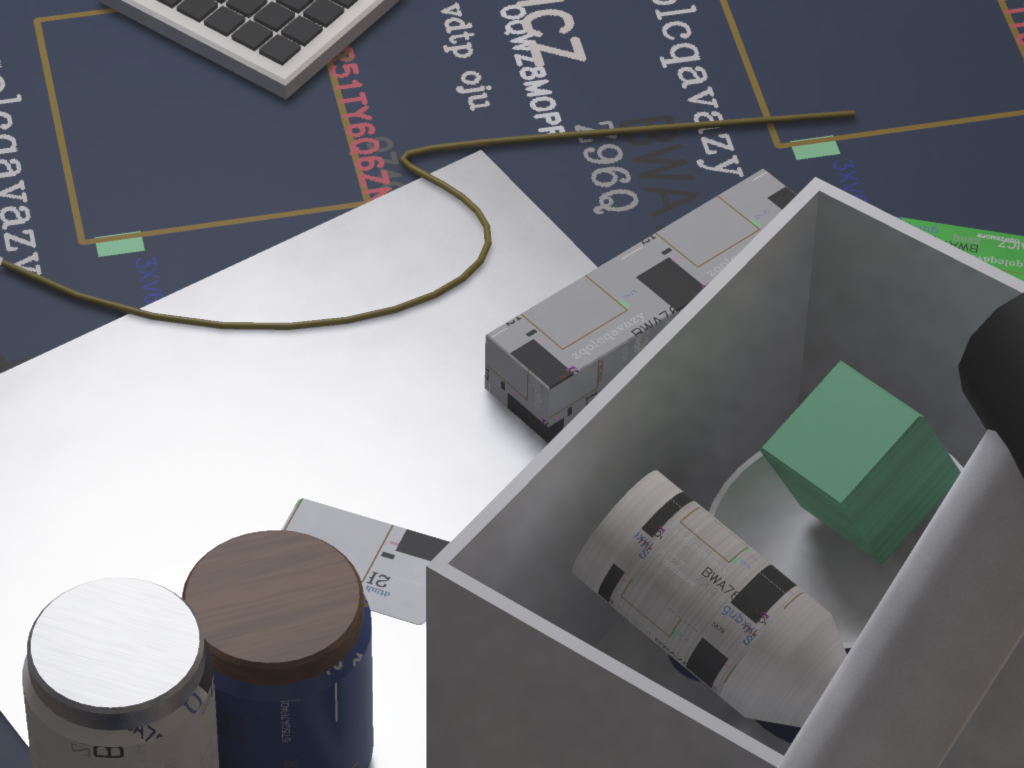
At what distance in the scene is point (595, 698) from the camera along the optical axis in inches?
67.90

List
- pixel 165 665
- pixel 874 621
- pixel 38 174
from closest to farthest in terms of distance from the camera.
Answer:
pixel 874 621 < pixel 165 665 < pixel 38 174

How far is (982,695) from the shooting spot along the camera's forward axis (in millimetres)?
1410

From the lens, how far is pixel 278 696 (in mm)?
1794

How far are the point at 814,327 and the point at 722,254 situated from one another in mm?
107

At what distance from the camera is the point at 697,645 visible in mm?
1755

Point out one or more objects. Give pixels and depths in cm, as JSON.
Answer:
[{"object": "block", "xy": [861, 462], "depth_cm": 179.5}]

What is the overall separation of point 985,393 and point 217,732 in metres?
0.546

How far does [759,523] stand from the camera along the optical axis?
1.865 metres

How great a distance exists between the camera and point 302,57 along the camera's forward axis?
2.197 m

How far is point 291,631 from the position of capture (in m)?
1.795

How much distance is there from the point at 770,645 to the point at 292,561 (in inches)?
8.82

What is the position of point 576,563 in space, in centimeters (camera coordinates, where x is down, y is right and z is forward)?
(7.8, 2.8, 177.5)

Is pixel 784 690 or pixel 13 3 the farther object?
pixel 13 3

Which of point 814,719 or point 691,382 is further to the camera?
point 691,382

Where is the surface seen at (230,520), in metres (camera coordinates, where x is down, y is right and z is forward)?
(0.066, -0.136, 1.986)

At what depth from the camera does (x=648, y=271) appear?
205.1 centimetres

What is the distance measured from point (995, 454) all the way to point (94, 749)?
0.498 meters
